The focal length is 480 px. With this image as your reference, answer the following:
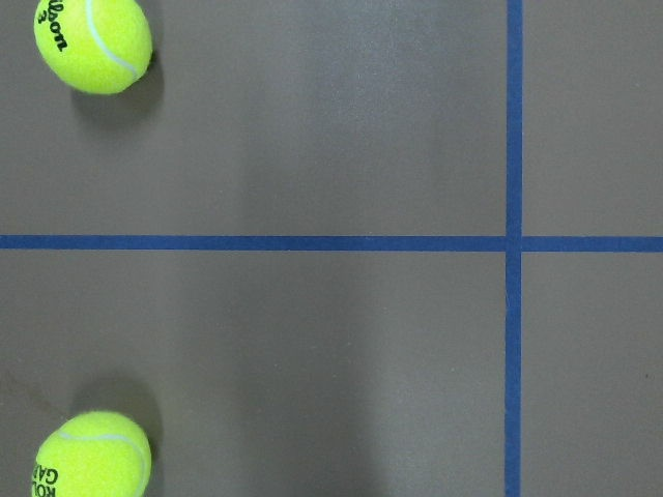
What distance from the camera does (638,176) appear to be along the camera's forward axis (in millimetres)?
309

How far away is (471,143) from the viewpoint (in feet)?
1.046

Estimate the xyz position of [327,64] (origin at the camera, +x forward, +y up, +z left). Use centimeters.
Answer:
(32.8, 12.5, 0.3)

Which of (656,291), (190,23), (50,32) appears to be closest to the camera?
(50,32)

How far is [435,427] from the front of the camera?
0.319 meters

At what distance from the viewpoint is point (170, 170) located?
13.24 inches

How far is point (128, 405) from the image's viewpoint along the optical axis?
337 mm

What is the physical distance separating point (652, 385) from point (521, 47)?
0.237 meters

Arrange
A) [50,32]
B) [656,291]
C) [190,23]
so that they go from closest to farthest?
[50,32], [656,291], [190,23]

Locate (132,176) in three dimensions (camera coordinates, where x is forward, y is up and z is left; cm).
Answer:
(33.9, 5.0, 14.2)

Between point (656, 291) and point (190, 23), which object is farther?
point (190, 23)

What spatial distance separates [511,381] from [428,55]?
0.737 ft

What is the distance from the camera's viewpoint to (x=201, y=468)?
0.332m

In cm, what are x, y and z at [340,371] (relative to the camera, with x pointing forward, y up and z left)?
(32.5, -8.5, -0.6)

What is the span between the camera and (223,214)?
33.3 centimetres

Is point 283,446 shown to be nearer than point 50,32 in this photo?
No

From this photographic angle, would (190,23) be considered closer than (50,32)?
No

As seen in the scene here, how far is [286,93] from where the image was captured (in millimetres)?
330

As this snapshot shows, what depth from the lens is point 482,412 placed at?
1.037ft

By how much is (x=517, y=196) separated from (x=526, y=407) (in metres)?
0.139

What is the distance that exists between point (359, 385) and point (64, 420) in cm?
21.3

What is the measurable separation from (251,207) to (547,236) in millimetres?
199

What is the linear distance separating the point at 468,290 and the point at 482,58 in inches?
6.11
